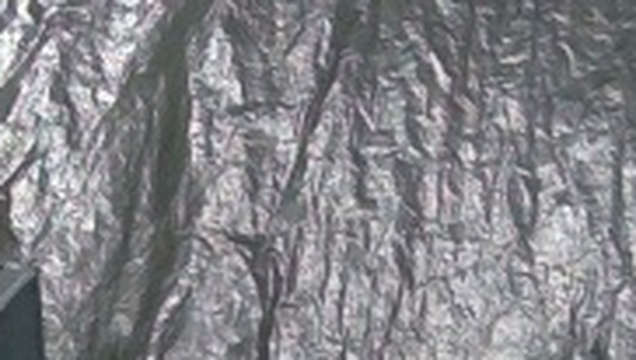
The segment joining the bag at (375, 148) and point (508, 183) has a length of 2.5 cm.
Between point (197, 330) and point (200, 26), the more distant from the lens is point (200, 26).
Point (459, 145) and point (319, 92) are 2.9 cm apart.
The distance of point (529, 204) from point (200, 26) is about 7.4 cm.
Measured from the camera, the bag at (375, 148) is 14.4 cm away.
The straight-line distance between point (197, 330) and point (1, 57) is 7.1 cm.
